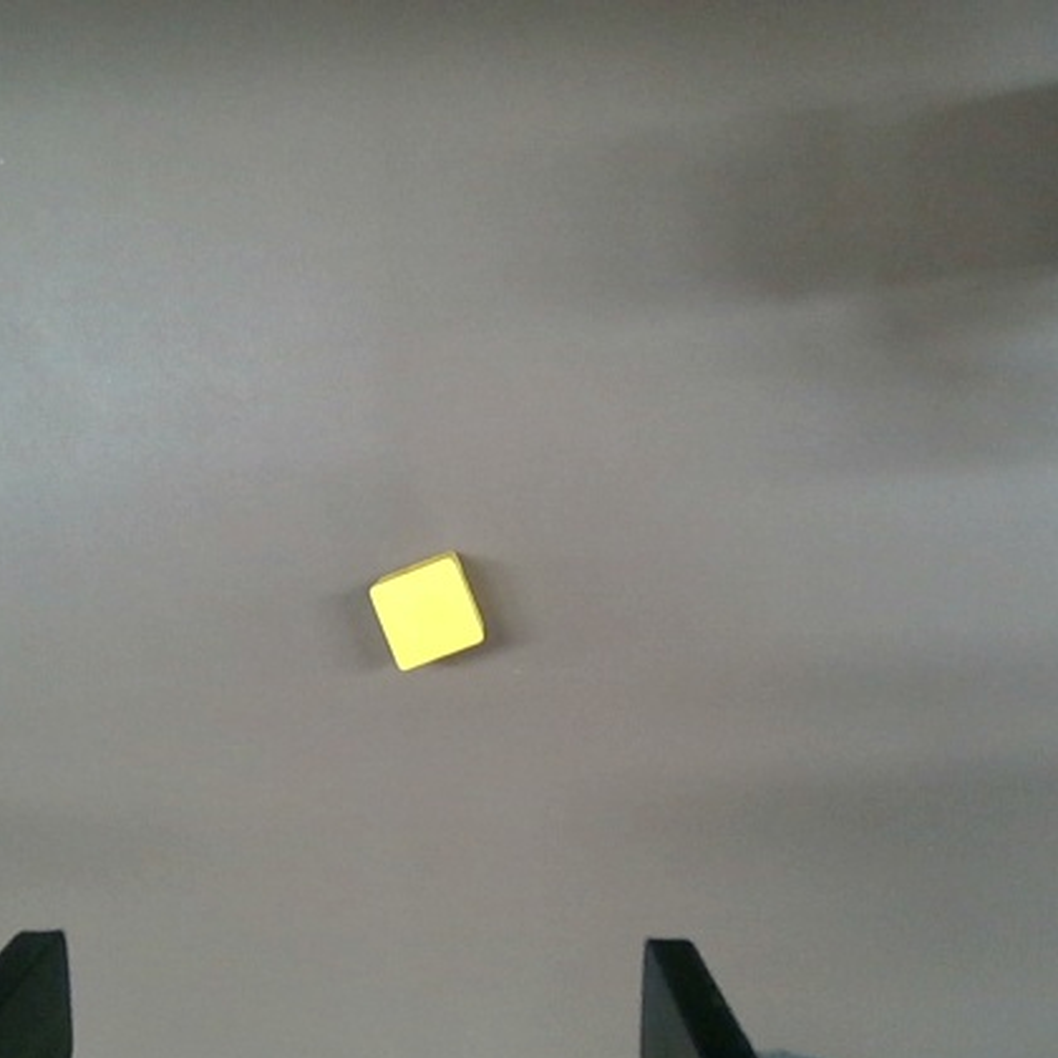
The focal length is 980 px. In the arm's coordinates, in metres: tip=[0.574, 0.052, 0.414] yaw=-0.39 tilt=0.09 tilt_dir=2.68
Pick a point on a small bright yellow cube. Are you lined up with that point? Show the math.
Small bright yellow cube: at (426, 605)
Spot straight below the gripper: (463, 643)
Error right in the image ~ -0.019 m
Error up in the image ~ 0.020 m
Image right, in the arm's axes = (cos(yaw), sin(yaw)) = (cos(-0.39), sin(-0.39)) = (0.925, -0.380)
Image up, in the arm's axes = (-sin(yaw), cos(yaw)) = (0.380, 0.925)
Move = error right * image right + error up * image up = -0.019 * (0.925, -0.380) + 0.020 * (0.380, 0.925) = (-0.010, 0.026) m
New position = tip + move = (0.574, 0.052) + (-0.010, 0.026) = (0.564, 0.078) m
Length of the move = sqrt((-0.010)**2 + 0.026**2) = 0.028 m
Lined up (within 0.02 m)? 0.028 >= 0.02, so no
